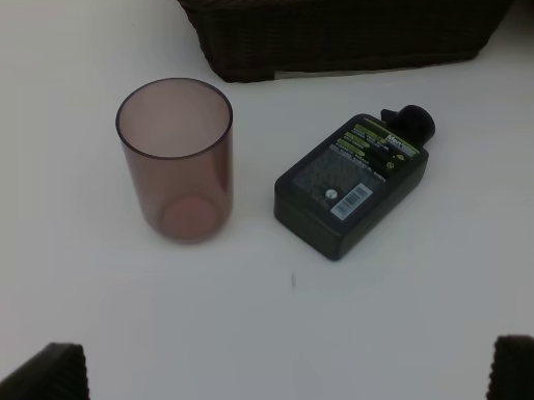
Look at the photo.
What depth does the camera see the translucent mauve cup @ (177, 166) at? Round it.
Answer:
14 inches.
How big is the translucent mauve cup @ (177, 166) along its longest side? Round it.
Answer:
4 inches.
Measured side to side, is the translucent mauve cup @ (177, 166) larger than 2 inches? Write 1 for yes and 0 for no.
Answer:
1
